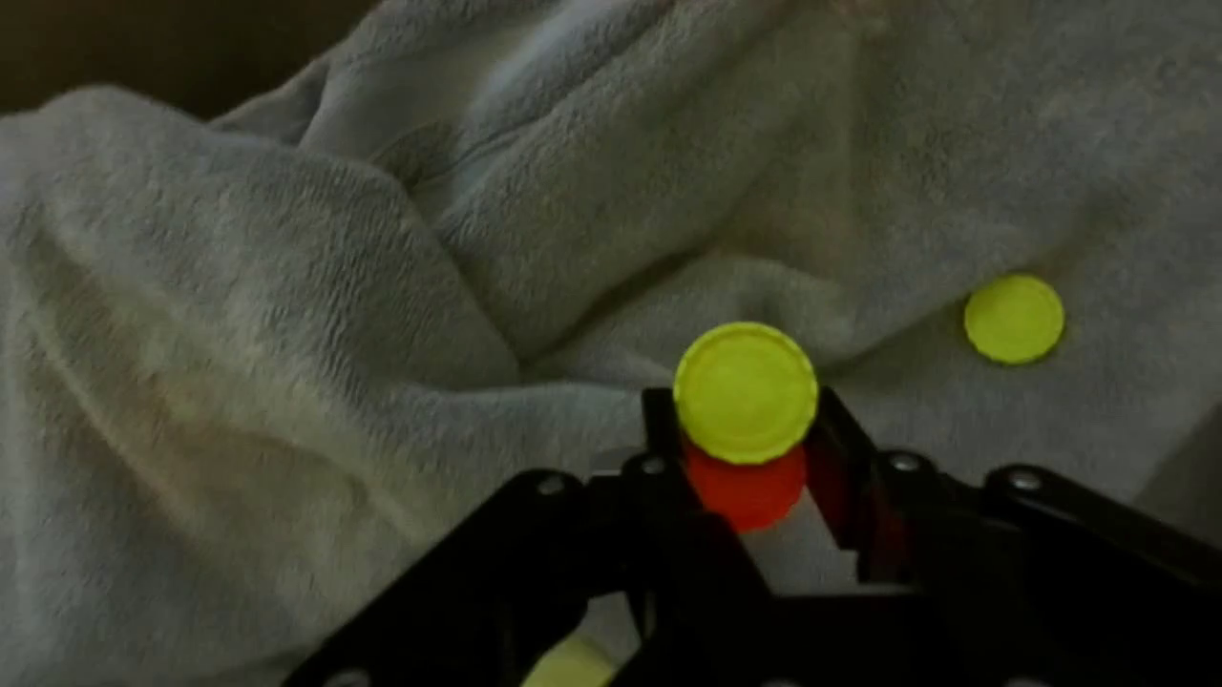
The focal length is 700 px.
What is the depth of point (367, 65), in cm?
24.3
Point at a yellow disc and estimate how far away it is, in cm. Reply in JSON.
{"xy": [745, 378], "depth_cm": 16.2}
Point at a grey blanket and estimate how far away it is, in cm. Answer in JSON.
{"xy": [358, 287], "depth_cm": 21.4}
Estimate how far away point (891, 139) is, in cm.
24.3
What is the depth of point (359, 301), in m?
0.21
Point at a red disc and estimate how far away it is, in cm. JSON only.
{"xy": [748, 492], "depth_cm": 16.2}
